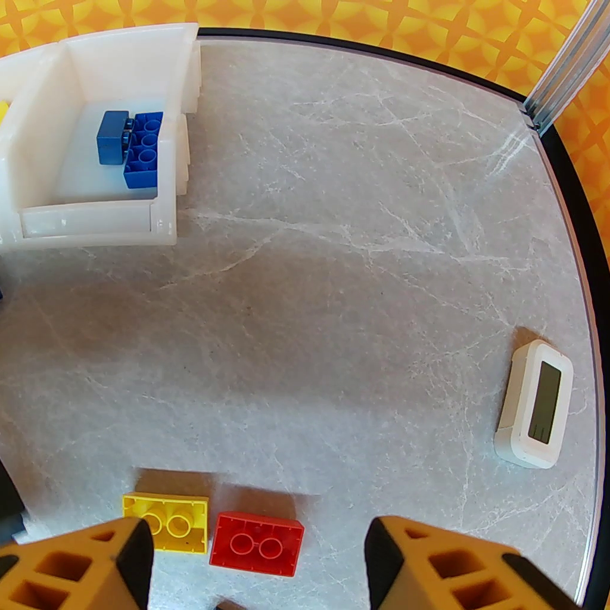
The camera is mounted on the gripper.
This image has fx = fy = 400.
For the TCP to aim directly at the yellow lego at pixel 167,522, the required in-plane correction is 4.7 cm to the left and 10.0 cm down.
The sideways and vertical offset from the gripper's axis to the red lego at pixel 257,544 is 0.2 cm to the right and 11.0 cm down.
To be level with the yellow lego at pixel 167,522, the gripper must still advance 6.8 cm.
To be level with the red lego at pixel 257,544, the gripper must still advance 6.2 cm.
